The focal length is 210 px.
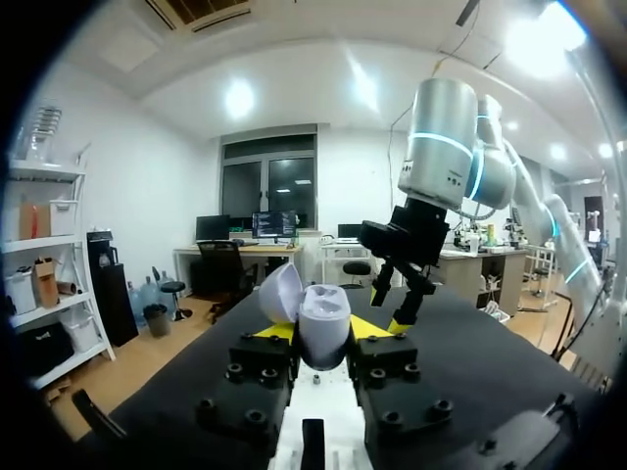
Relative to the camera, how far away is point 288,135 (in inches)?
115.20

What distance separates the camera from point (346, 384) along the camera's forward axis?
0.764 ft

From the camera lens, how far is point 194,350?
0.958ft

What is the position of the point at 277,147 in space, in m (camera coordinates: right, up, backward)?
(-0.722, 1.477, -3.028)

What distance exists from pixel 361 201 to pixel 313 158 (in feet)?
3.217

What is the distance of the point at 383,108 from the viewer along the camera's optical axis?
2260 mm

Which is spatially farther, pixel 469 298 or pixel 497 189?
pixel 469 298

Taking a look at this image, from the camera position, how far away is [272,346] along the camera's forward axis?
0.077 meters

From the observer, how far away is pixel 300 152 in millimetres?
3003

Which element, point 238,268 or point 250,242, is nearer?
point 238,268

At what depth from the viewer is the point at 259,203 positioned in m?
3.117

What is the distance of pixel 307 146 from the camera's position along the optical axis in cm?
299.3

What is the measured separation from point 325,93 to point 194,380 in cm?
264.4

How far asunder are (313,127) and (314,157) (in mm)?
488

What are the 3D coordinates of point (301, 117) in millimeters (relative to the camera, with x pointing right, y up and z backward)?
(-307, 1736, -2577)

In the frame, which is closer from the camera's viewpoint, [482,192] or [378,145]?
[482,192]

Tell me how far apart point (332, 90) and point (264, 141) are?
1549 mm

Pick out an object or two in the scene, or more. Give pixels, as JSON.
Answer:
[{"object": "case", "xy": [315, 314]}]
